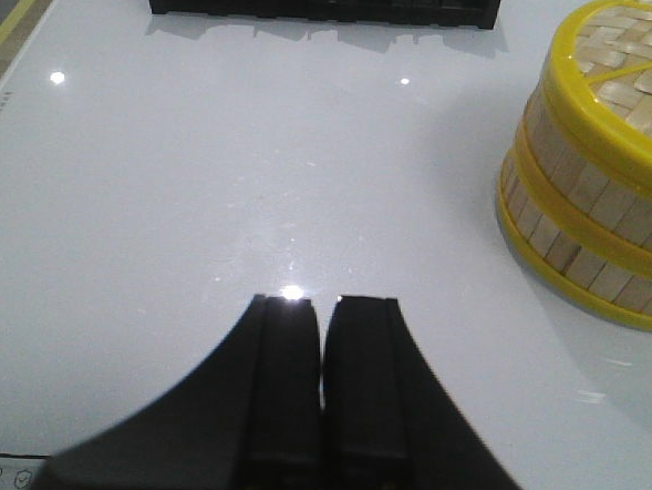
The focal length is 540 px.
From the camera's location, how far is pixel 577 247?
14.75 inches

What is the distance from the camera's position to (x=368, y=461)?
0.075m

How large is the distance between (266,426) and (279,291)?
1.078ft

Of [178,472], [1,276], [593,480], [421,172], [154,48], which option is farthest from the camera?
[154,48]

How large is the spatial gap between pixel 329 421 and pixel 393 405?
0.035 ft

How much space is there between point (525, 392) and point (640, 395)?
0.076 metres

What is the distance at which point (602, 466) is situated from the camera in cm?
34.0

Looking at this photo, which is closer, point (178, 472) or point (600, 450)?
point (178, 472)

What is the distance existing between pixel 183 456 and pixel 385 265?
360 mm

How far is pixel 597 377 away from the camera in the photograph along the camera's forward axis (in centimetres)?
37.3

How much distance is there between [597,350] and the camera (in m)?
0.385

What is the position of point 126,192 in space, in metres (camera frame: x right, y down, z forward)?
(-0.169, -0.045, 0.460)

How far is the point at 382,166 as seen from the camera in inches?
19.19

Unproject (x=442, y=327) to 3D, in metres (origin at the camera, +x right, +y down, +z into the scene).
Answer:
(0.083, 0.059, 0.392)

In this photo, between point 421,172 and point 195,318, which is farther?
point 421,172

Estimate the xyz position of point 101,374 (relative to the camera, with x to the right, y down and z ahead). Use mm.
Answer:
(-147, 84, 364)

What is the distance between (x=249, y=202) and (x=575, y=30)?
27.5 cm

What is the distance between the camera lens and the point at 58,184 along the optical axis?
463 mm

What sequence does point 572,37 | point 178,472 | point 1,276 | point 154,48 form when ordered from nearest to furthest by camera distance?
point 178,472
point 572,37
point 1,276
point 154,48

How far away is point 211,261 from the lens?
1.379ft

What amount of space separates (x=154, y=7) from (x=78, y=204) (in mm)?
298

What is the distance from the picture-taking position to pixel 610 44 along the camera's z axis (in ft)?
1.162
